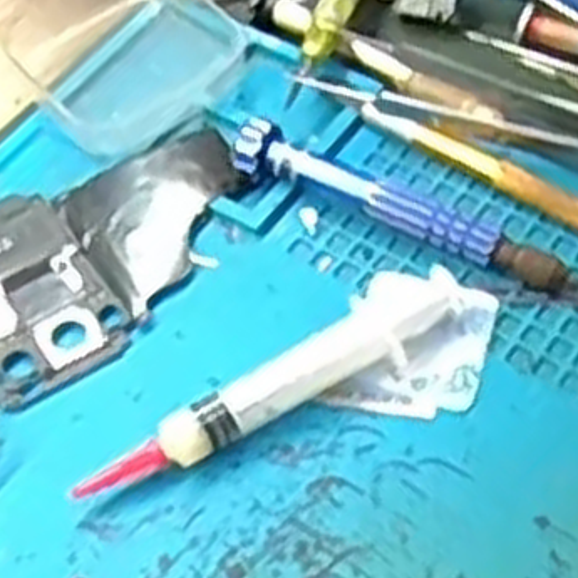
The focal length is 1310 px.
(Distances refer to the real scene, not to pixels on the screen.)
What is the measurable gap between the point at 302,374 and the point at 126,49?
0.143m

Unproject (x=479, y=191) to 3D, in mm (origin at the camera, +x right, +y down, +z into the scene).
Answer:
(57, -29, 390)

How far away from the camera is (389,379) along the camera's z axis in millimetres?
351

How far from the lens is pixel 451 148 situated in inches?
15.51

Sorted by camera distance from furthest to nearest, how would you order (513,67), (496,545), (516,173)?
(513,67), (516,173), (496,545)

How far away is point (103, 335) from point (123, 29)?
0.121m

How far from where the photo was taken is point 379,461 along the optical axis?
1.103 feet

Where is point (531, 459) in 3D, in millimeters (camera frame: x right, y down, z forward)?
(62, 44, 334)

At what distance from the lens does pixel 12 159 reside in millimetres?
405

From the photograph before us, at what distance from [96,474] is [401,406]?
3.22 inches

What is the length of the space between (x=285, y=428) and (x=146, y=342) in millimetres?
49

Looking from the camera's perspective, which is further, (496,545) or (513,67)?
(513,67)

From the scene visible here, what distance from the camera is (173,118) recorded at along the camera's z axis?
1.350 feet

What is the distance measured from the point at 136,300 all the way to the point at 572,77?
0.156 m

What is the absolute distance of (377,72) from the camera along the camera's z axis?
0.418 m

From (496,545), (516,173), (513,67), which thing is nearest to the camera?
(496,545)

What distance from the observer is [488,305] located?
0.363m

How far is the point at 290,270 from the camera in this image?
378 mm

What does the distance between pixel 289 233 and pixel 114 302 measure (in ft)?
0.180

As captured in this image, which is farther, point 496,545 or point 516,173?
point 516,173

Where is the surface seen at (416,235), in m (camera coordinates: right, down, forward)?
(0.036, -0.015, 0.373)

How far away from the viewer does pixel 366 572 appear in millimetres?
317
